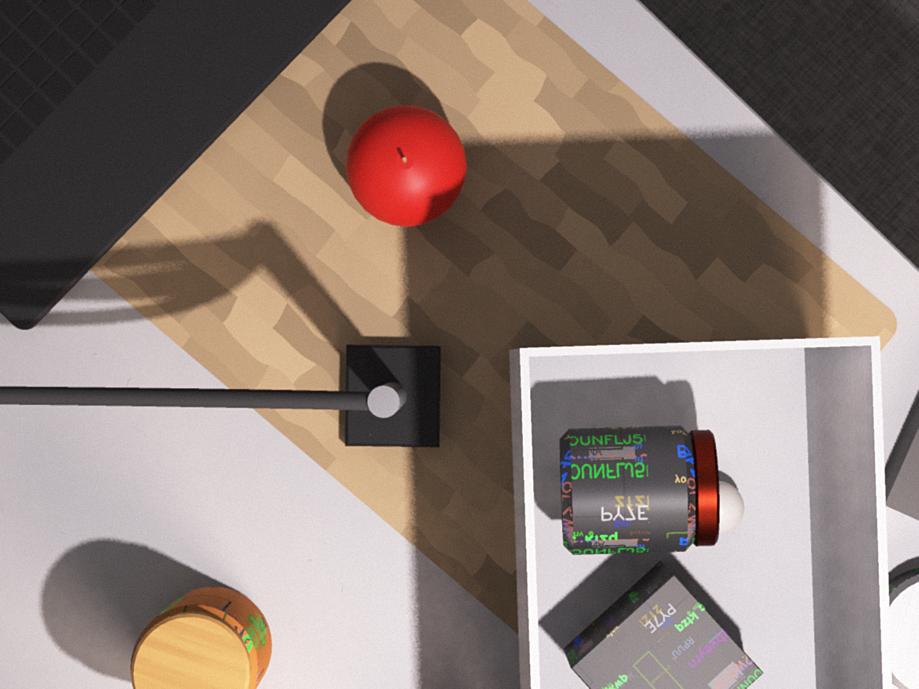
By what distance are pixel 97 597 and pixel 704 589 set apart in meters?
0.40

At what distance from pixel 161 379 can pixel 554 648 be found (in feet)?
1.03

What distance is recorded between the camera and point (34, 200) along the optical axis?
1.34 m

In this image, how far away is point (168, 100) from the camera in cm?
134.0

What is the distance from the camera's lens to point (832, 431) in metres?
1.26

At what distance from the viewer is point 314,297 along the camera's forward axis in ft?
4.43

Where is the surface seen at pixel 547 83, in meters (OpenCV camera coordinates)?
(0.058, -0.174, 1.353)

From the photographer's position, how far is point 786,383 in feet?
4.43

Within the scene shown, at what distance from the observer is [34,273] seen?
4.394 feet

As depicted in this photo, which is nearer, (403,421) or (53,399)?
(53,399)

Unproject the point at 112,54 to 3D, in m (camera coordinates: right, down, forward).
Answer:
(-0.228, -0.191, 1.341)

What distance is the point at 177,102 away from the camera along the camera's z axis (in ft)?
4.40

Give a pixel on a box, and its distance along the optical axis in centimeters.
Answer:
[658, 642], 126.4 centimeters

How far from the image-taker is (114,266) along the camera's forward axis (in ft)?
4.43

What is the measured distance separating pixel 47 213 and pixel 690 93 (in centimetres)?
43.2

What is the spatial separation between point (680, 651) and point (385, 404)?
260 mm

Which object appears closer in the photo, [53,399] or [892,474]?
[53,399]
